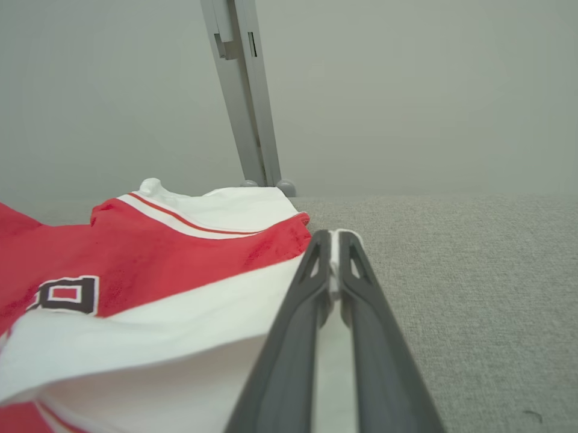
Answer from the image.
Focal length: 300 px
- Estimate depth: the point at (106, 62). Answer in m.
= 0.539
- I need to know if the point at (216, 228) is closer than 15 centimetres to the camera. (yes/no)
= No
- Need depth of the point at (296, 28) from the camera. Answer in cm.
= 45.9
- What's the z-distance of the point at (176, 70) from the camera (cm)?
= 52.7
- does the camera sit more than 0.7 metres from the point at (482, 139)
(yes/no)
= No
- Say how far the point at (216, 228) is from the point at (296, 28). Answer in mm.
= 376
